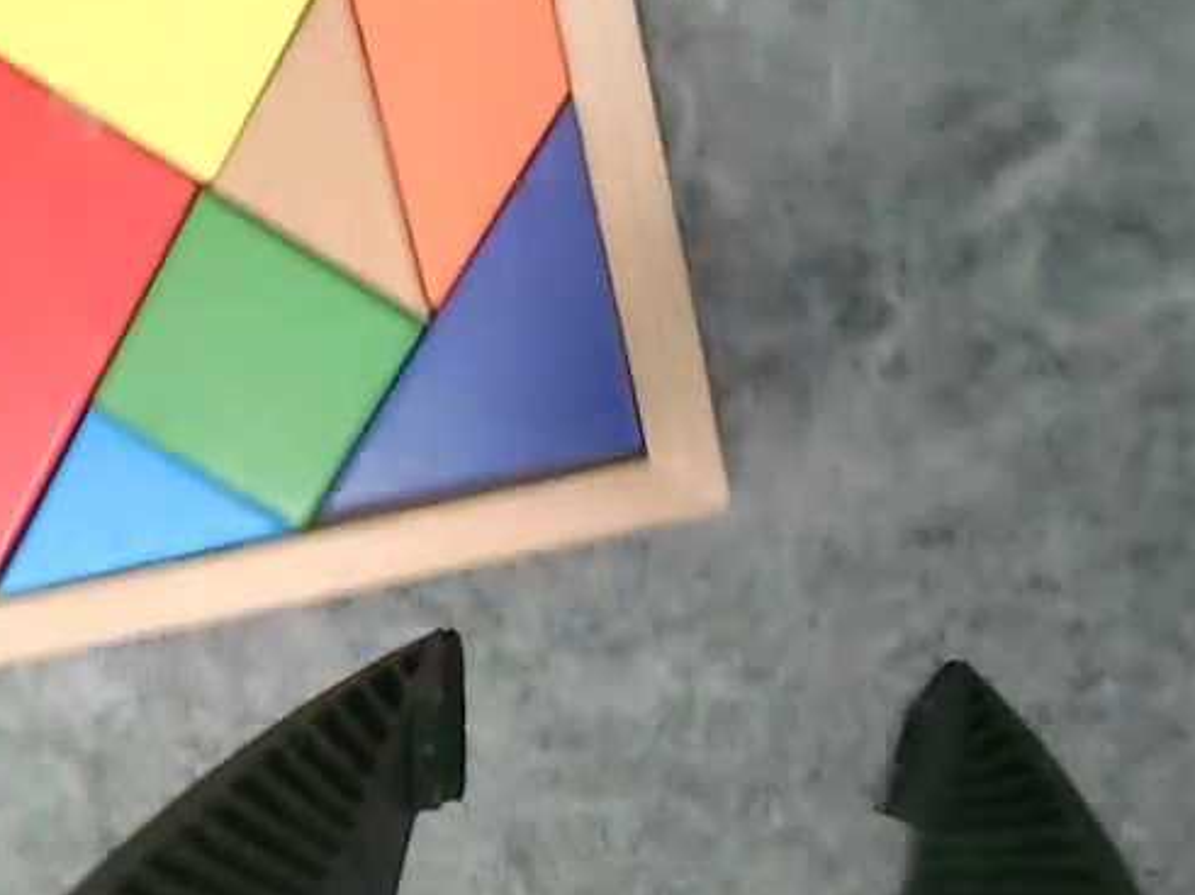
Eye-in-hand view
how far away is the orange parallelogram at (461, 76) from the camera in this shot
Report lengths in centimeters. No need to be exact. Around 16 centimeters.
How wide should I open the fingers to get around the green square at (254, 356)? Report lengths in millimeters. That'd be about 38 millimeters.
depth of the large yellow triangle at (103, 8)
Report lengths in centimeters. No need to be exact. That's 16 centimeters.
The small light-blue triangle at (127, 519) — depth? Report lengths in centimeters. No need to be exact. About 18 centimeters from the camera.
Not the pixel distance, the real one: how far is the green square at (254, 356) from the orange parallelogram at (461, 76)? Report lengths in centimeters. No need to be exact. Close to 5 centimeters.
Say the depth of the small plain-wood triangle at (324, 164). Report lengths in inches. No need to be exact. Somewhere near 6 inches.
